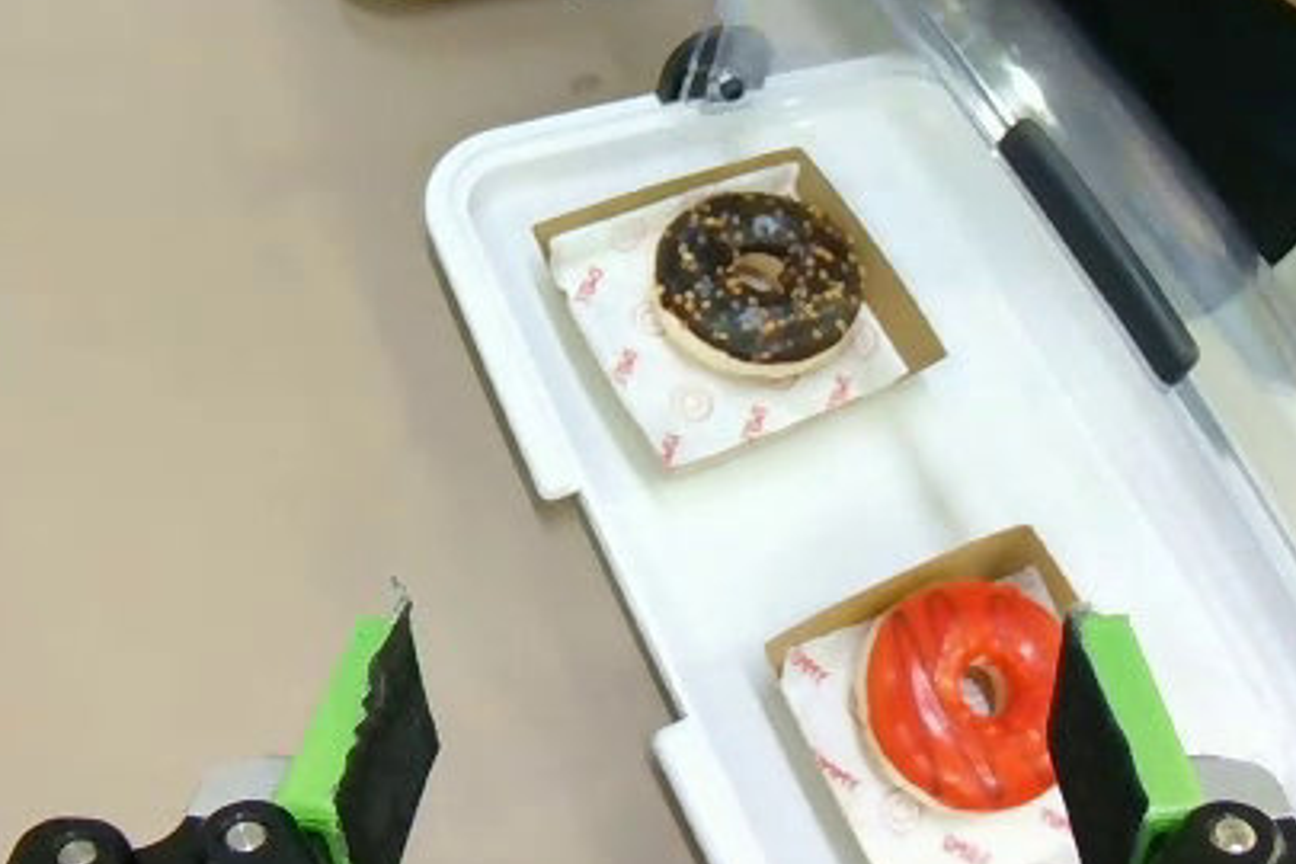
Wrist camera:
Query: Suppose someone mistakenly exchanged the positions of the chocolate donut at (x=760, y=276) and the red-glazed donut at (x=958, y=638). Would the red-glazed donut at (x=958, y=638) end up on the left or right of the chocolate donut at (x=760, y=276) from this camera's view?
Result: Left
Query: Could the gripper sweep through the whole right half of the photo and hit the red-glazed donut at (x=958, y=638)?
Result: Yes
Query: Which is safer from a crop that removes the bottom part of the photo, the red-glazed donut at (x=958, y=638) or the chocolate donut at (x=760, y=276)?
Result: The chocolate donut
